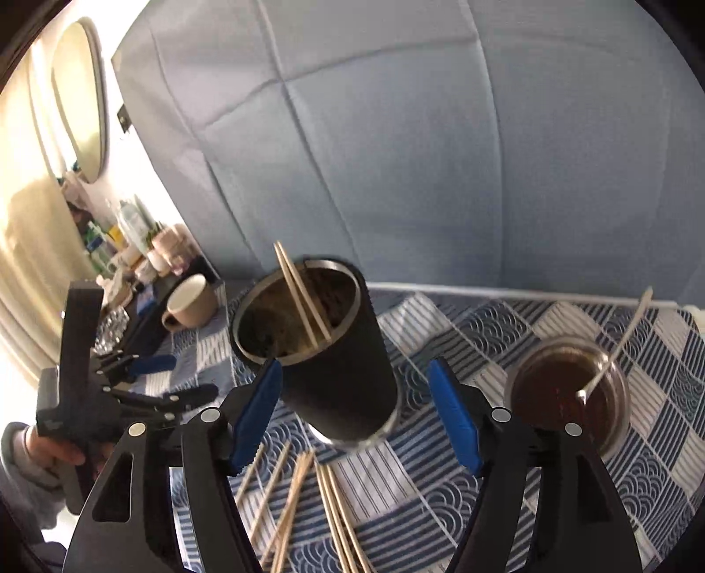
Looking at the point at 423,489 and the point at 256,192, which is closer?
the point at 423,489

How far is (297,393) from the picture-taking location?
0.17 metres

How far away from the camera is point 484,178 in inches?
9.02

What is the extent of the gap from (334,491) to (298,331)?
0.16m

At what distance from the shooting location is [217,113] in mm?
272

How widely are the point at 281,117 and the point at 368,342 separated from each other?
0.859 ft

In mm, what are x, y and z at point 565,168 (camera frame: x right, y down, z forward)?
(205, -120, 179)

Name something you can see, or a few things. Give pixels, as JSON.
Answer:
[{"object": "spoon", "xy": [617, 347]}, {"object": "oval mirror", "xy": [86, 97]}]

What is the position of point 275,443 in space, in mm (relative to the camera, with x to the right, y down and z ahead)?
(-88, 173, 269)

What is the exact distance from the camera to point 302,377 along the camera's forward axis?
157 millimetres

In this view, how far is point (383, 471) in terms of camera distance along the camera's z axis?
21.9 cm

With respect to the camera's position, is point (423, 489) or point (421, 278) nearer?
point (423, 489)

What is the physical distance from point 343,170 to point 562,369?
32.4 centimetres

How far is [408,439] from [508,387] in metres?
0.11

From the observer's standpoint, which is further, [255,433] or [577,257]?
[577,257]

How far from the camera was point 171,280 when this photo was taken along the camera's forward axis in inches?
20.34

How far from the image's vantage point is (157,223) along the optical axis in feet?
1.75

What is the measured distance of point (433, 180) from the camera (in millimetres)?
255
